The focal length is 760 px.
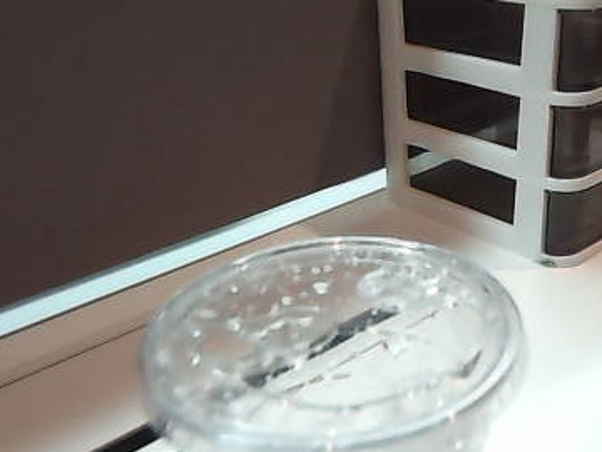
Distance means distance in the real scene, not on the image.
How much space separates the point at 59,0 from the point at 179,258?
0.552 feet

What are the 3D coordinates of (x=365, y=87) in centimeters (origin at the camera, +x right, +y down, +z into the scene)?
(4.4, -9.4, 52.2)

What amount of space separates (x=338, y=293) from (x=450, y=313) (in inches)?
1.17

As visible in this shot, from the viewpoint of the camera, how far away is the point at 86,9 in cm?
40.4

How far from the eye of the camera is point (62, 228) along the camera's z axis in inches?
17.14

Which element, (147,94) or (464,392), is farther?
(147,94)

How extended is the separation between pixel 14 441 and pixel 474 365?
25.6cm

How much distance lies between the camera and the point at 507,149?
1.461 ft

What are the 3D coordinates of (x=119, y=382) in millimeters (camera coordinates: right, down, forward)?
(-89, 78, 384)

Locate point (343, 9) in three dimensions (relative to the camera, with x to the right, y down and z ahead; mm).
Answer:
(28, -137, 493)

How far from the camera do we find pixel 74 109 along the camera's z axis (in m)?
0.417

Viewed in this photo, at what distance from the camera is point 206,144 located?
1.542 ft

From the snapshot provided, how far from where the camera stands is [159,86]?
0.439 metres

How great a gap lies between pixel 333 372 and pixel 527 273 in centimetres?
29.7

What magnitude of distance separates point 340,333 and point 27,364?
27.5 centimetres

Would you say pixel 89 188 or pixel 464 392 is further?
pixel 89 188

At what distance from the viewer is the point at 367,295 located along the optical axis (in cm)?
19.5

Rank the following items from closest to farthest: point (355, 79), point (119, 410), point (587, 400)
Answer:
point (587, 400)
point (119, 410)
point (355, 79)

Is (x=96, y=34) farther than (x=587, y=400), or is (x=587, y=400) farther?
(x=96, y=34)

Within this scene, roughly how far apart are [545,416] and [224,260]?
0.237m

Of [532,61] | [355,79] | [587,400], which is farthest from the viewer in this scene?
[355,79]

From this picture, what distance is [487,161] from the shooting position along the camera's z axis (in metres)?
0.462

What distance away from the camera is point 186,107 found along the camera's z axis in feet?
1.486
